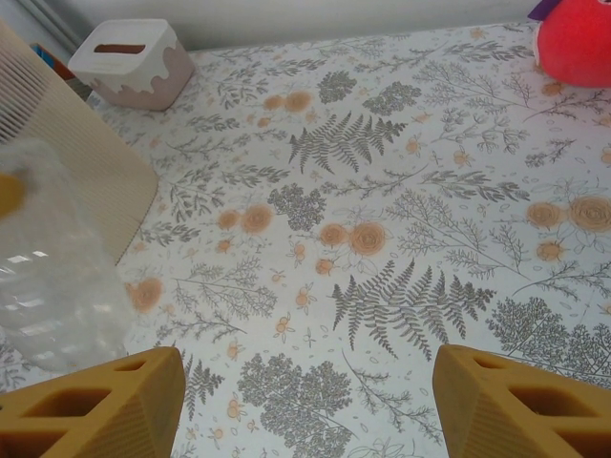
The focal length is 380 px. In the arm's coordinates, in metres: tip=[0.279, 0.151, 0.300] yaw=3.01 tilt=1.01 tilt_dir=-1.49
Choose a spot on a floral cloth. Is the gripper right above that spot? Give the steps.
Floral cloth: pixel (374, 200)
Going straight down, the gripper lands at: (414, 416)
Error right in the image ~ -0.013 m
Error up in the image ~ 0.225 m
Image right, in the arm's axes = (cos(yaw), sin(yaw)) = (cos(3.01), sin(3.01)) = (-0.991, 0.131)
Image up, in the arm's axes = (-sin(yaw), cos(yaw)) = (-0.131, -0.991)
Move = error right * image right + error up * image up = -0.013 * (-0.991, 0.131) + 0.225 * (-0.131, -0.991) = (-0.017, -0.225) m
Goal = tip + move = (0.279, 0.151) + (-0.017, -0.225) = (0.262, -0.074) m
Distance to move = sqrt((-0.017)**2 + (-0.225)**2) = 0.226 m
Lined up (within 0.02 m)? 0.226 >= 0.02, so no
